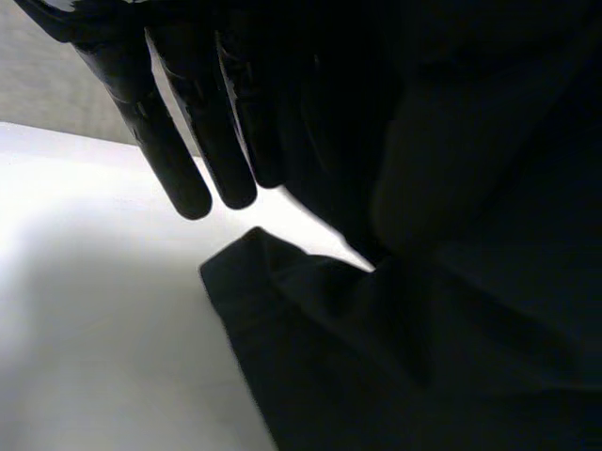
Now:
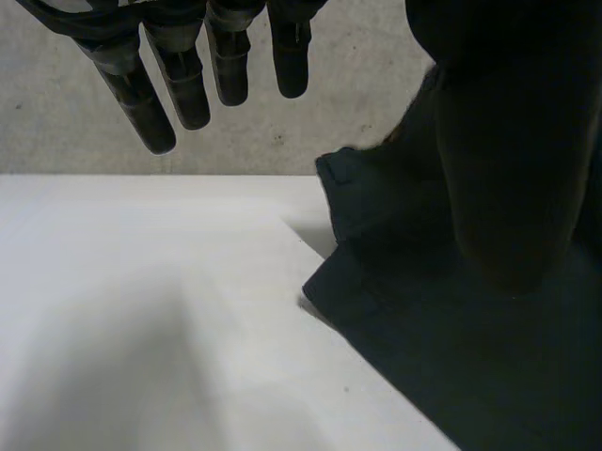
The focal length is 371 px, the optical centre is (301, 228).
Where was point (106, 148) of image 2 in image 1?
[15, 93]
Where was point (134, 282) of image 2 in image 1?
out of view
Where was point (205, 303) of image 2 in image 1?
[74, 287]
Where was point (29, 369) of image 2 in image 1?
out of view
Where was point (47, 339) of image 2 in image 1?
out of view
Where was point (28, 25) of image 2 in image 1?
out of view
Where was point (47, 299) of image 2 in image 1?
out of view
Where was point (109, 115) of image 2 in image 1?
[24, 53]
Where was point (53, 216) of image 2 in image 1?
out of view
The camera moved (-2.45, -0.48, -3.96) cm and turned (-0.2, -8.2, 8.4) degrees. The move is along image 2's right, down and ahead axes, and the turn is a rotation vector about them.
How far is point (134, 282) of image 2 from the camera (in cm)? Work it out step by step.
Same point in image 1: out of view, so can't triangulate
Depth: about 29.2 cm
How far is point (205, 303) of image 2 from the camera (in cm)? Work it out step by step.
Same point in image 1: (74, 287)
Lens distortion: small
Corrected for the turn = (74, 287) rotated by (0.2, 8.2, -8.4) degrees = (151, 308)
Disparity in x = 151 - 205 = -54 px
Pixels from centre = 151 - 301 = -150 px
Depth = (focal length * move right - pixels from centre * move ahead) / disparity = (371 * (-2.45) - (-150) * (-3.96)) / (-54) = (-908.95 - 594) / (-54) = -1502.95 / (-54) = 27.8 cm
